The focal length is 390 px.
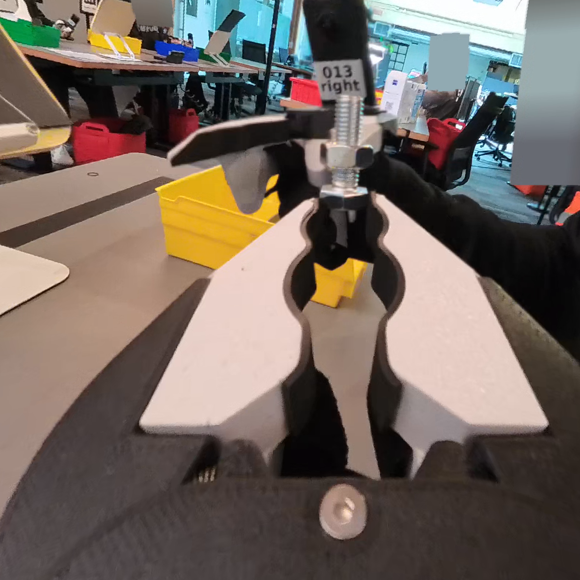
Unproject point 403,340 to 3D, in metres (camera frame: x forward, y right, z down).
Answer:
(0.077, 0.023, 0.010)

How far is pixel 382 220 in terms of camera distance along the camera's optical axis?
11.3 centimetres

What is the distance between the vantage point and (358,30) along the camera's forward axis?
25.1 cm

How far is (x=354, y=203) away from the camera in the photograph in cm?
13.2

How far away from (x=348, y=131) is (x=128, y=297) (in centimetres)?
44.7

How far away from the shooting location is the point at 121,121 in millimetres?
2858

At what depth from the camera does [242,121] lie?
238mm

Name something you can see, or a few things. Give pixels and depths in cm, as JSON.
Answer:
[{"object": "hex nut", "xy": [347, 156], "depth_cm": 12.5}, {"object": "yellow bin", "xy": [208, 224], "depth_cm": 54.3}, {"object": "silver bolt", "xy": [347, 114], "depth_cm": 12.1}]

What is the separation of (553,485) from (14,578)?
0.070m

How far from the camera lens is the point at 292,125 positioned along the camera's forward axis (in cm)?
25.9

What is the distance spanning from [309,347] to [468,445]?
33mm

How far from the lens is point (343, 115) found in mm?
122

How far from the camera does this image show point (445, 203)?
13.19 inches

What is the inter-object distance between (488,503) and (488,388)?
0.021 metres

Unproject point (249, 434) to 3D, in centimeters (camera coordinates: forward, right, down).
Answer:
(7.0, -0.6, 2.3)
